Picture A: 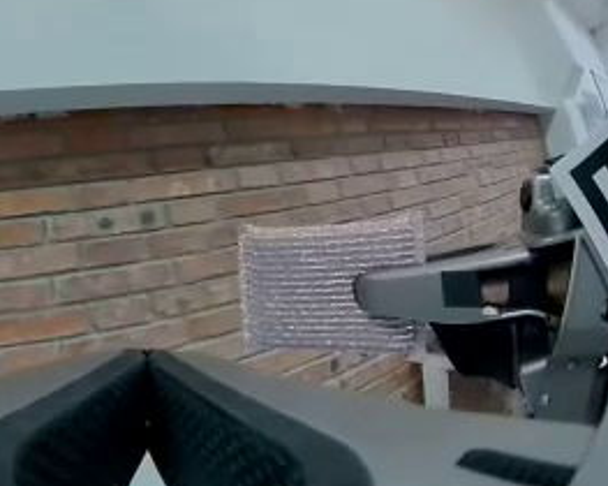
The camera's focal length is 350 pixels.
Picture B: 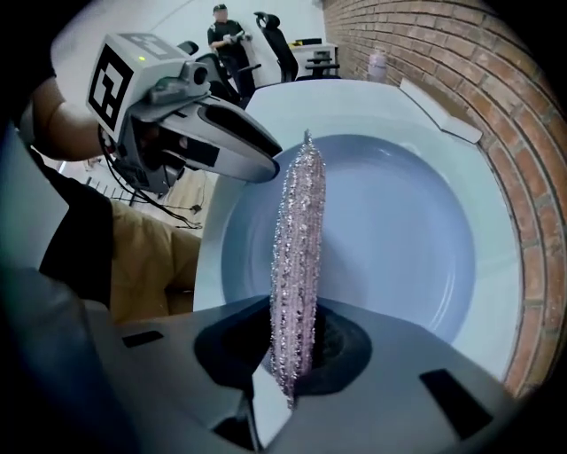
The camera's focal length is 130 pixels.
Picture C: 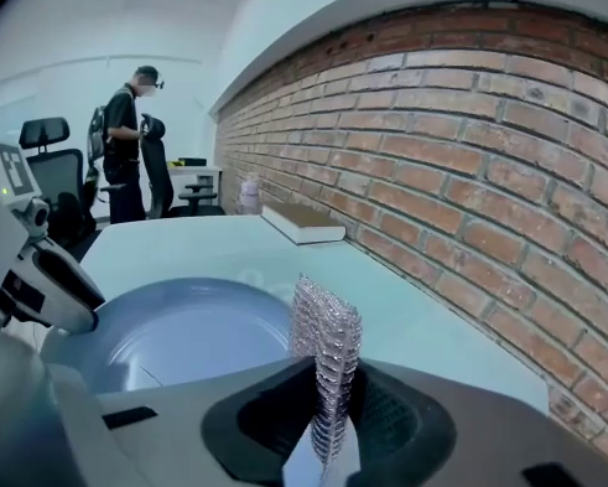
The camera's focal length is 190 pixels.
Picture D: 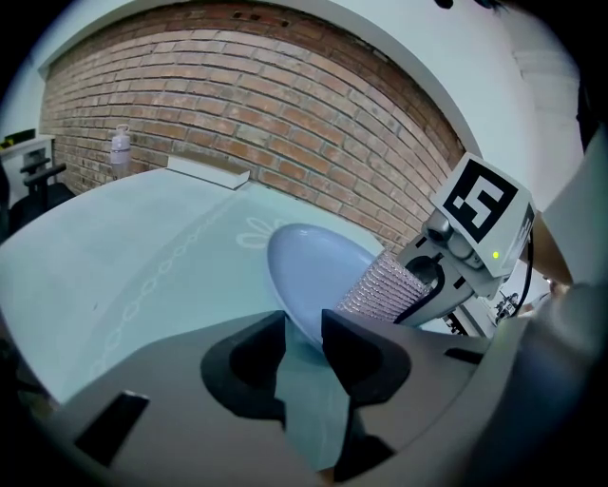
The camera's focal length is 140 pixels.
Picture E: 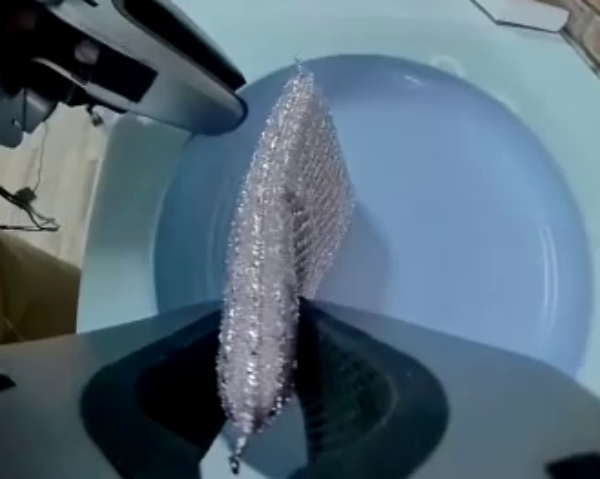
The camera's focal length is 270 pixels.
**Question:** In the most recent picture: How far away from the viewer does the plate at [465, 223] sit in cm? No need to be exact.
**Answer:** 17 cm

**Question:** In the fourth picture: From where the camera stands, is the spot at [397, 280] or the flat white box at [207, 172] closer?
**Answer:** the spot at [397, 280]

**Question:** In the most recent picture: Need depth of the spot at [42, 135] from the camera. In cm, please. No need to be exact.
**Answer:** 99 cm

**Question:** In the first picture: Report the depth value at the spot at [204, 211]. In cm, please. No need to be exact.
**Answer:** 74 cm

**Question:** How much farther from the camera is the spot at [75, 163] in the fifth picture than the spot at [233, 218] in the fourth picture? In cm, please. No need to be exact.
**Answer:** 74 cm

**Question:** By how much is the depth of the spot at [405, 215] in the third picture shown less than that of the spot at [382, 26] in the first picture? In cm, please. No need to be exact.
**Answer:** 63 cm

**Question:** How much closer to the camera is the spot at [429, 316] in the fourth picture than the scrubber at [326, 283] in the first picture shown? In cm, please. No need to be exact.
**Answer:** 12 cm

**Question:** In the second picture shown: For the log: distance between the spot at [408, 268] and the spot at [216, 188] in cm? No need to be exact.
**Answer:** 26 cm

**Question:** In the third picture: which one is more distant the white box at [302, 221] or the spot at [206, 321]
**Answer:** the white box at [302, 221]

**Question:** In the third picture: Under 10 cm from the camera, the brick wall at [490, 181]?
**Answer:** nope

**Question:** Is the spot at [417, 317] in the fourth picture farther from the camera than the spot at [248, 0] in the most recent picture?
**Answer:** nope

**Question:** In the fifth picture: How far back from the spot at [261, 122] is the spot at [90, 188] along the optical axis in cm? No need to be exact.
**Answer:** 80 cm

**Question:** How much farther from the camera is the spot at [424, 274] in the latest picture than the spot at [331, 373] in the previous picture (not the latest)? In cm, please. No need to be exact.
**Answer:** 6 cm

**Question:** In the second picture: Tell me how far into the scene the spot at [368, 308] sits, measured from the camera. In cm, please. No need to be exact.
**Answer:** 11 cm

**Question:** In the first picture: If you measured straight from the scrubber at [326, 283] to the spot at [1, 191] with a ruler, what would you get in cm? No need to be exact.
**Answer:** 62 cm

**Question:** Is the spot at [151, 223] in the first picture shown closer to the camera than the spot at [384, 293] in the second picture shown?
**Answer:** nope

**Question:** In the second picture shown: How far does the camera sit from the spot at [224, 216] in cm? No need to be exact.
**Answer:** 17 cm

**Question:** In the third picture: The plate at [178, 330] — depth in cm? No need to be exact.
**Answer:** 18 cm

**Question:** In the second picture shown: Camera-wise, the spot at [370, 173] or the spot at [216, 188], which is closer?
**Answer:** the spot at [370, 173]

